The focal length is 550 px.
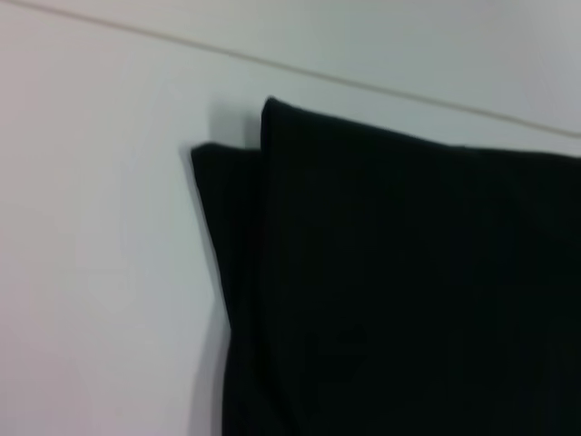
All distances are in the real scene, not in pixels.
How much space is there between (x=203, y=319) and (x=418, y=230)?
132 millimetres

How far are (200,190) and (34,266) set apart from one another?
80mm

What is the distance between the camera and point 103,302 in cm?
21.4

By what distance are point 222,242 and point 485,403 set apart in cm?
14.4

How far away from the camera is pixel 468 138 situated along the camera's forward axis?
0.390 m

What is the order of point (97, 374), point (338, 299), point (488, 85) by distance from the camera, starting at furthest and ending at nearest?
point (488, 85), point (338, 299), point (97, 374)

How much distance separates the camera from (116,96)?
0.266 m

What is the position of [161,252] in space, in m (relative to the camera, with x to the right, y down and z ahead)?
(-0.052, 0.014, 0.236)

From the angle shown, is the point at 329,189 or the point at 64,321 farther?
the point at 329,189

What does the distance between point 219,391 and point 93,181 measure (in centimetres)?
10.3

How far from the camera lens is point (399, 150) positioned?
0.322 metres

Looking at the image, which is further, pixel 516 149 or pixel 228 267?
pixel 516 149

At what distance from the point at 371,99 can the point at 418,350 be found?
172 millimetres

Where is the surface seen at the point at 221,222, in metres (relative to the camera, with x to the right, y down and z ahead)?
(-0.029, 0.001, 0.253)

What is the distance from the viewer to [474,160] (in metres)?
0.354

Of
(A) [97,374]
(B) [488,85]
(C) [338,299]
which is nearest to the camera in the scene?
(A) [97,374]

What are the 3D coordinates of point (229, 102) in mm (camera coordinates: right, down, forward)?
(-30, -64, 300)

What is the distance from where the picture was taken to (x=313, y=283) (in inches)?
9.77

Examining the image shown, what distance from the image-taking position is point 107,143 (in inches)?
9.89

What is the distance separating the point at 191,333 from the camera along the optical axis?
0.224m

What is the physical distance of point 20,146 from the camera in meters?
0.232

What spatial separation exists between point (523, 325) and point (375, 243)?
9.6 centimetres

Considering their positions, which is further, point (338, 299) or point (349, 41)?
point (349, 41)
